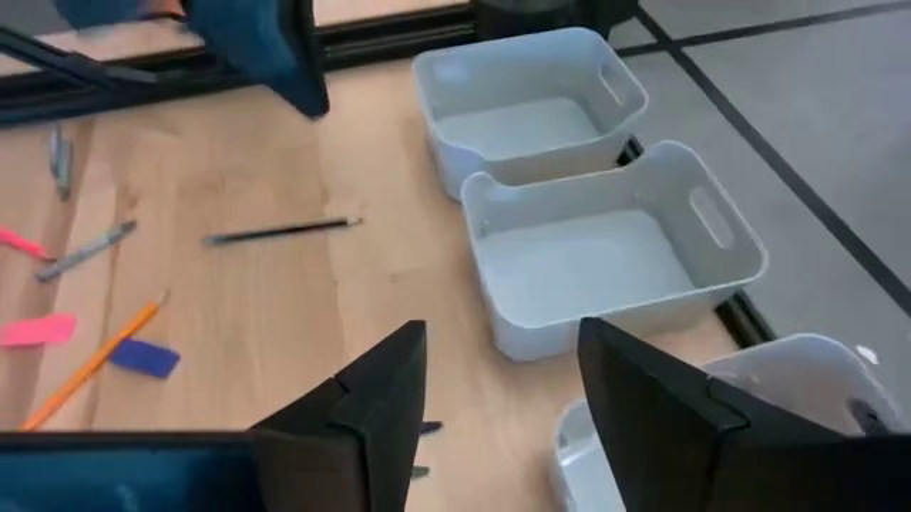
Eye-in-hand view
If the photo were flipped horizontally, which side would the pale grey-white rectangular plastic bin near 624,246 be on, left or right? Left
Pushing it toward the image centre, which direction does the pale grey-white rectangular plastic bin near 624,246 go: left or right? Left
